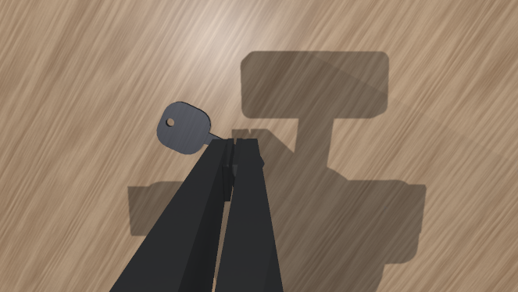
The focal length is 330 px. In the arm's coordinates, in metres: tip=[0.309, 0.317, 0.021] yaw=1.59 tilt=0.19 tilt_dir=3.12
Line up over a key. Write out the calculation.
Key: pixel (185, 128)
Going straight down, the gripper lands at: (240, 135)
Gap right in the image ≈ -0.026 m
Gap up in the image ≈ 0.004 m
Image right, in the arm's axes = (cos(yaw), sin(yaw)) = (cos(1.59), sin(1.59)) = (-0.019, 1.000)
Image up, in the arm's axes = (-sin(yaw), cos(yaw)) = (-1.000, -0.019)
Move = gap right · image right + gap up · image up = -0.026 · (-0.019, 1.000) + 0.004 · (-1.000, -0.019) = (-0.004, -0.026) m
Target = tip + move = (0.309, 0.317) + (-0.004, -0.026) = (0.305, 0.291) m
Length of the move = √((-0.004)² + (-0.026)²) = 0.026 m
Lined up already (within 0.02 m)? 0.026 ≥ 0.02, so no
